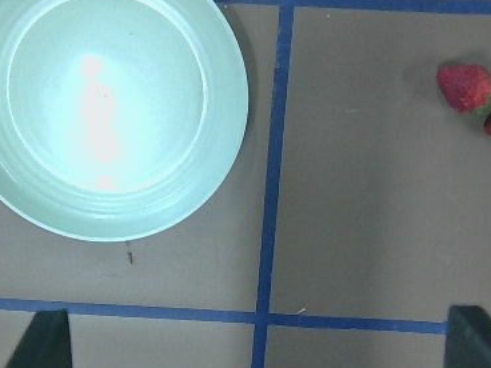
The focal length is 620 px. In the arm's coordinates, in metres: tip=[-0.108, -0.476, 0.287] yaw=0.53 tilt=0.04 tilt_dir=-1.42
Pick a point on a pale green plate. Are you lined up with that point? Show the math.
Pale green plate: pixel (100, 88)
Spot straight below the gripper: (243, 132)
Gap right in the image ≈ -0.096 m
Gap up in the image ≈ 0.030 m
Image right, in the arm's axes = (cos(yaw), sin(yaw)) = (cos(0.53), sin(0.53)) = (0.863, 0.506)
Image up, in the arm's axes = (-sin(yaw), cos(yaw)) = (-0.506, 0.863)
Move = gap right × image right + gap up × image up = -0.096 × (0.863, 0.506) + 0.030 × (-0.506, 0.863) = (-0.098, -0.023) m
Target = tip + move = (-0.108, -0.476) + (-0.098, -0.023) = (-0.206, -0.499) m
Length of the move = √((-0.098)² + (-0.023)²) = 0.101 m
Lined up (within 0.02 m)? 0.101 ≥ 0.02, so no
